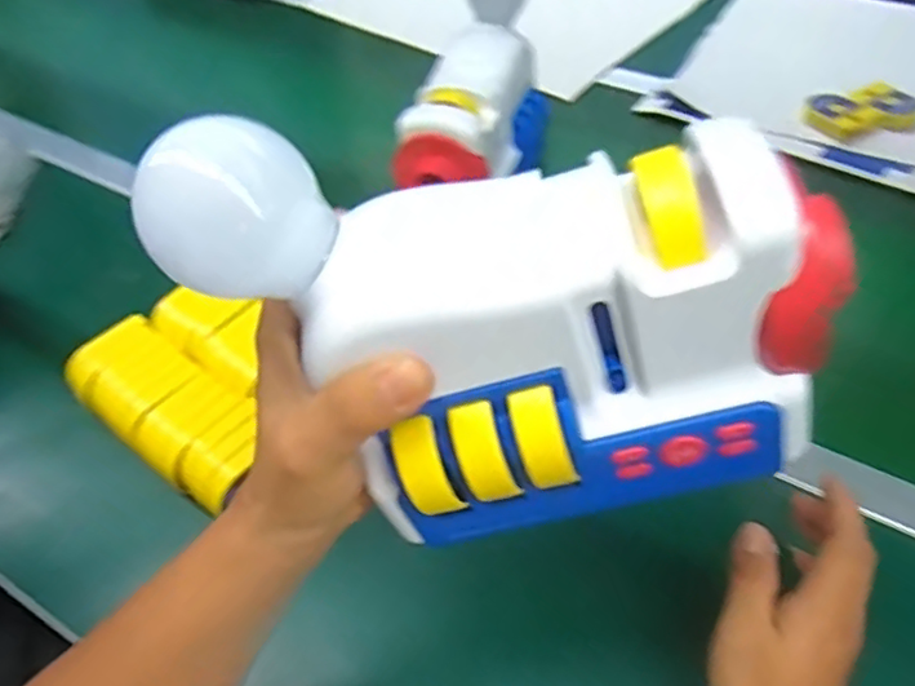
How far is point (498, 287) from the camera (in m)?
0.24
